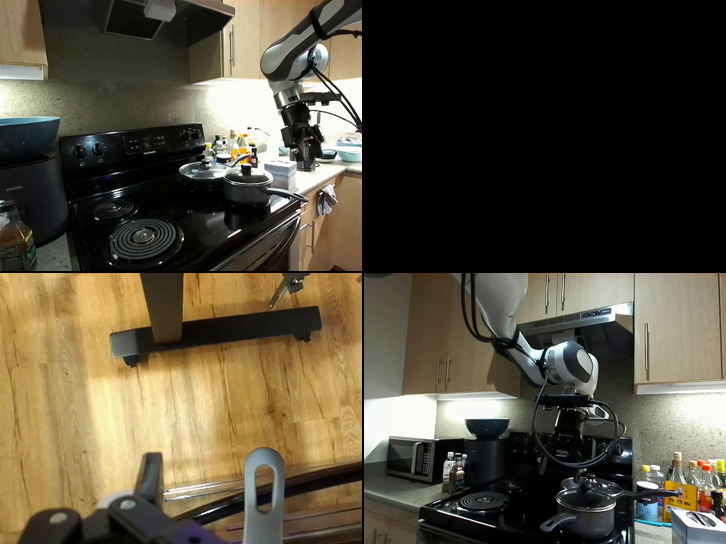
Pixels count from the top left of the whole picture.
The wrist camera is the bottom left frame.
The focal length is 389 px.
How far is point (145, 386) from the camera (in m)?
1.270
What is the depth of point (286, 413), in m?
1.292
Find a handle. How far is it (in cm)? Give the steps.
Location: (263, 531)
Edges: (244, 500), (283, 502)
Apparent size = sqrt((283 - 244)^2 + (502 - 500)^2) = 39 px
True size ≈ 2.7 cm
Depth = focal length * true size / apparent size = 389 * 2.7 / 39 = 26.9 cm
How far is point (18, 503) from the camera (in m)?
1.226
